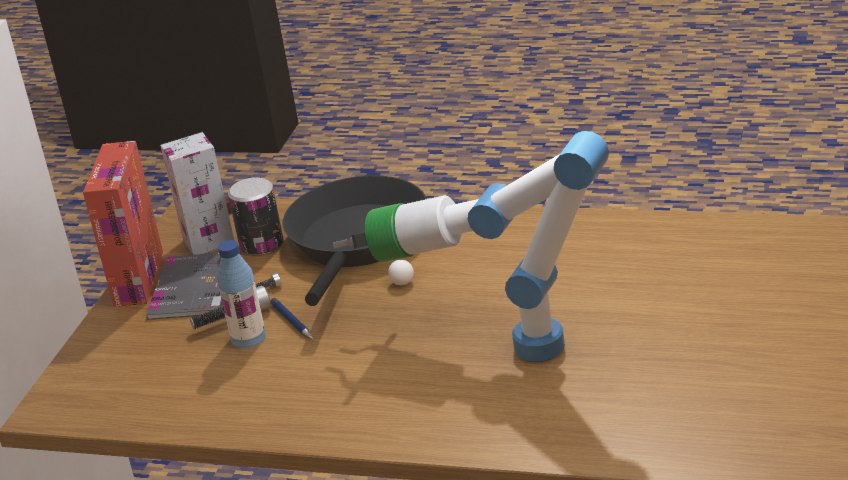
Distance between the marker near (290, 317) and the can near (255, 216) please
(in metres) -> ~0.23 m
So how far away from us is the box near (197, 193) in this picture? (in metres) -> ~2.84 m
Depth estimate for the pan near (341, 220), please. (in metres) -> ~2.92 m
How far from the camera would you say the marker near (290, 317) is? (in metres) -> ~2.67 m
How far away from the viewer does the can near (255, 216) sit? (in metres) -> ~2.82 m
